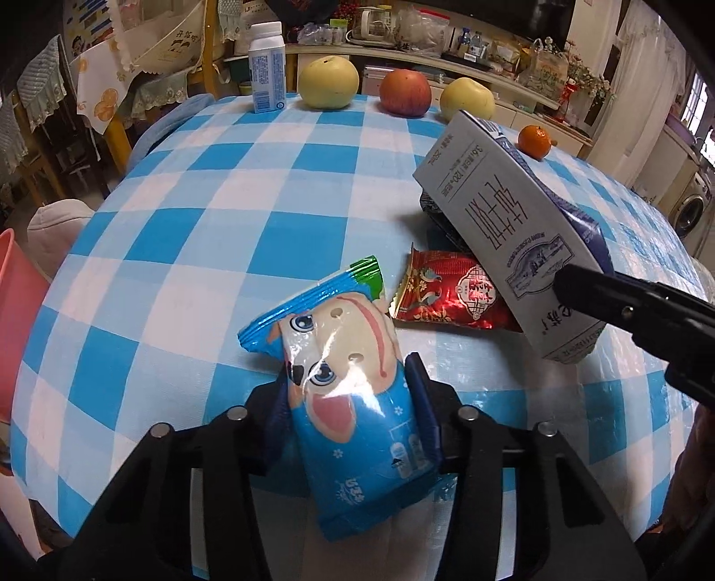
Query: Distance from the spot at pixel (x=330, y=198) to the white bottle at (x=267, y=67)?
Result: 24.0 cm
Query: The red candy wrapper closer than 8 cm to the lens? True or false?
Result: false
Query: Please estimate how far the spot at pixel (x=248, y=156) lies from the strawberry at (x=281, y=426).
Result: I'd need a view that shows the strawberry, and this one doesn't.
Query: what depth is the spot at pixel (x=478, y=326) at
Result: 13.3 cm
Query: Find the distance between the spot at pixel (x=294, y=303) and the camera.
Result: 11.8 cm
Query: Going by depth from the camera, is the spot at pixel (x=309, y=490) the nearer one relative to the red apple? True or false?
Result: true
